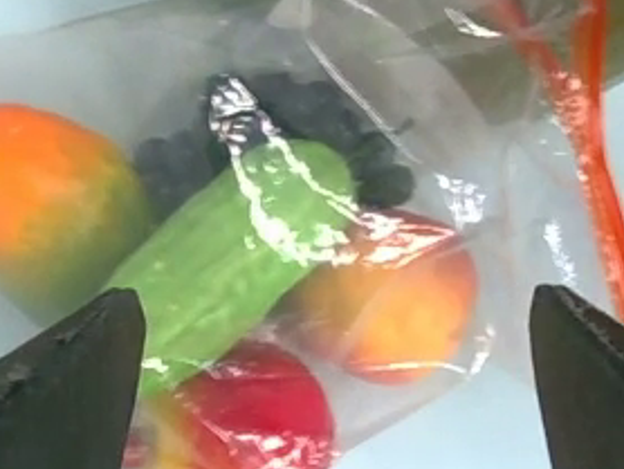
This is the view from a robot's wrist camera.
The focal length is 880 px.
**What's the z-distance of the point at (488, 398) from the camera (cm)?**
around 41.7 cm

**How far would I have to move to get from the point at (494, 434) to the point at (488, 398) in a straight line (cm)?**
around 1.7 cm

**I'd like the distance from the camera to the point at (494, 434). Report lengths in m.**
around 0.415 m

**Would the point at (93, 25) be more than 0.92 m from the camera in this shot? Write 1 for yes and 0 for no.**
0

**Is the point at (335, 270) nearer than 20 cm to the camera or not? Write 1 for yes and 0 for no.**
0

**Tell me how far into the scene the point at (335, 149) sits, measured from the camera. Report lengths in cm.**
around 33.0 cm

